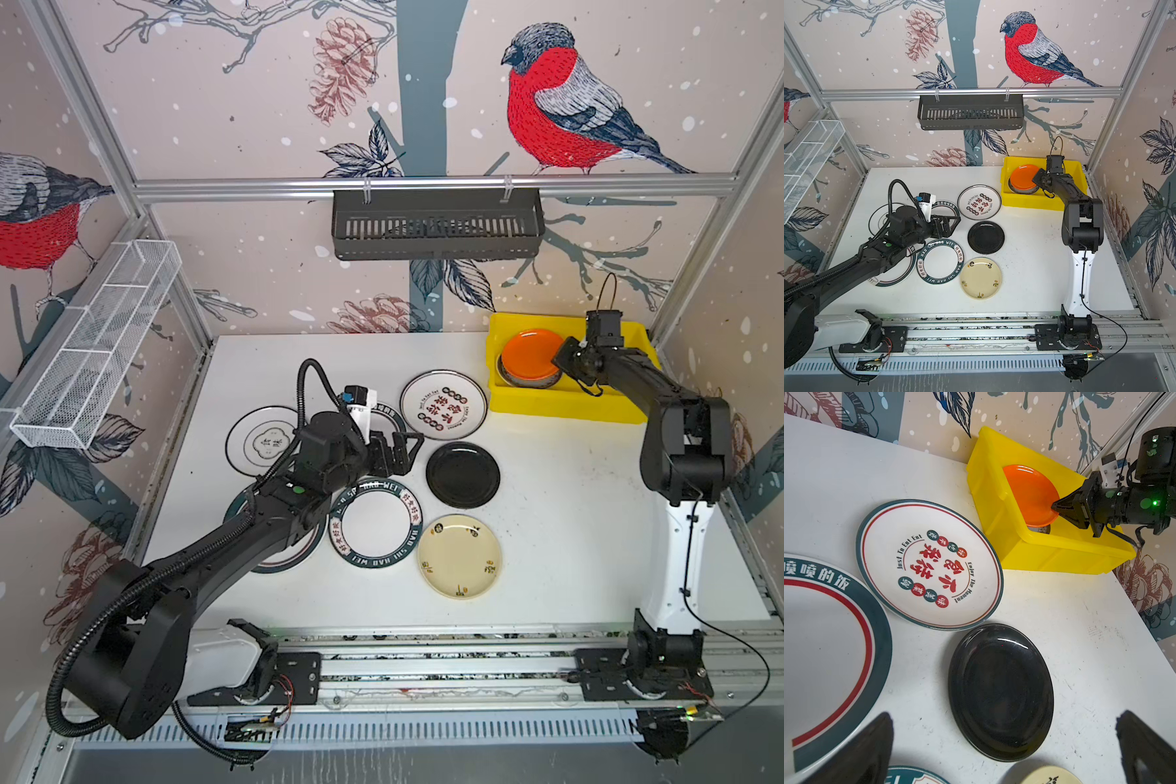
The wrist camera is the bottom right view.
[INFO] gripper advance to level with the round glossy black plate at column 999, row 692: 5.8 inches.
